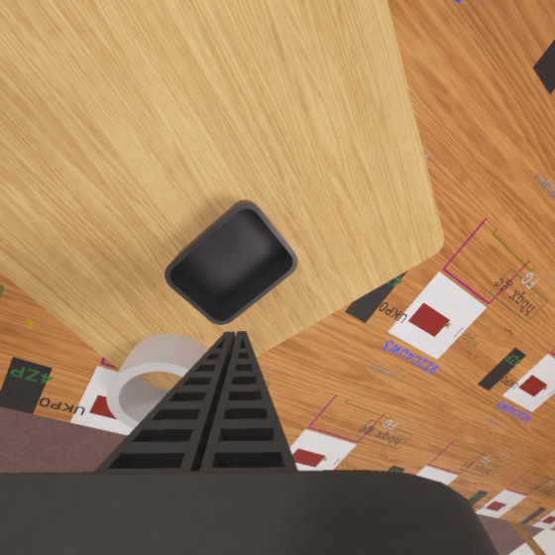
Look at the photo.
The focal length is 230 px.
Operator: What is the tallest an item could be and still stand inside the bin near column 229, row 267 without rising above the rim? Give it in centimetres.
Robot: 4 centimetres
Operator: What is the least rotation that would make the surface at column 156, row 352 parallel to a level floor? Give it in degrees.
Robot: 90 deg
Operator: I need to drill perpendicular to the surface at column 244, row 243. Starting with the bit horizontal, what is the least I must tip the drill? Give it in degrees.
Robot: 90 deg
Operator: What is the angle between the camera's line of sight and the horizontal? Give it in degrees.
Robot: 67 deg
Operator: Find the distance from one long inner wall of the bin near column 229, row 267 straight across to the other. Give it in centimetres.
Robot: 7 centimetres
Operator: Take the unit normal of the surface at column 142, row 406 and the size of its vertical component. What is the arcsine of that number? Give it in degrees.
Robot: 0 deg
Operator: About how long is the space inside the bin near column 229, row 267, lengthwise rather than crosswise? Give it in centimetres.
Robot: 9 centimetres
